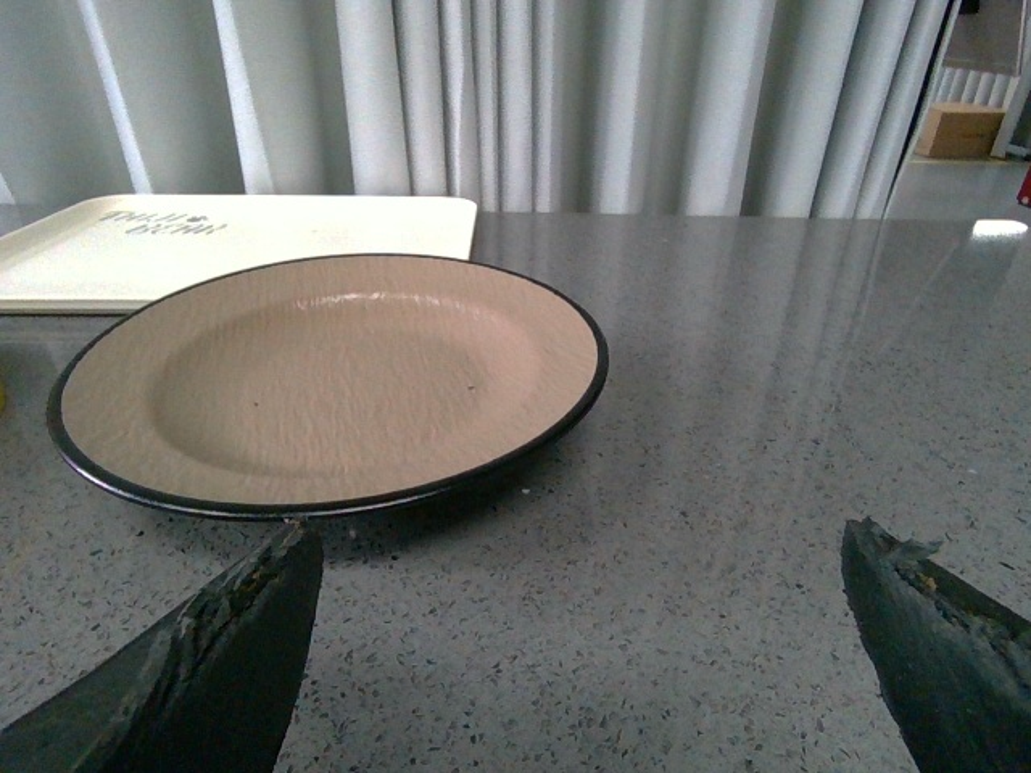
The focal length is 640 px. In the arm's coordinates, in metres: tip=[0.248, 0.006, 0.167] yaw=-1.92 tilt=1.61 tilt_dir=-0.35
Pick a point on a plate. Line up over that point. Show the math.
Plate: pixel (324, 388)
Spot straight below the gripper: below the image
Error right in the image ≈ -0.101 m
Error up in the image ≈ 0.192 m
Image right, in the arm's axes = (cos(yaw), sin(yaw)) = (cos(-1.92), sin(-1.92)) = (-0.342, -0.940)
Image up, in the arm's axes = (-sin(yaw), cos(yaw)) = (0.940, -0.342)
Move = error right · image right + error up · image up = -0.101 · (-0.342, -0.940) + 0.192 · (0.940, -0.342) = (0.215, 0.029) m
Goal = tip + move = (0.248, 0.006) + (0.215, 0.029) = (0.463, 0.035) m
Distance to move = √(0.215² + 0.029²) = 0.217 m
Lined up already (within 0.02 m)? 0.217 ≥ 0.02, so no
